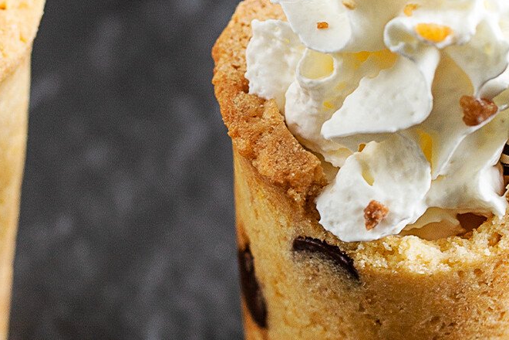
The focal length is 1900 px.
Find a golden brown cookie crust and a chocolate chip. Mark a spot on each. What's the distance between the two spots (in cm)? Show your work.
Golden brown cookie crust: at (306, 167), depth: about 26.0 cm
Chocolate chip: at (251, 289), depth: about 29.2 cm
Gap across the image: about 2.1 cm
Depth gap = 29.2 - 26.0 = 3.2 cm
Total distance = sqrt(gap across the image^2 + depth gap^2) = sqrt(2.1^2 + 3.2^2) = 3.8 cm
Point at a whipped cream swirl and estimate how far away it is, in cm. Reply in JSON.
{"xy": [407, 69], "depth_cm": 25.1}
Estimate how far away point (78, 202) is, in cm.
36.5
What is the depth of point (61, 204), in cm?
36.5
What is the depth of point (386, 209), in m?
0.251
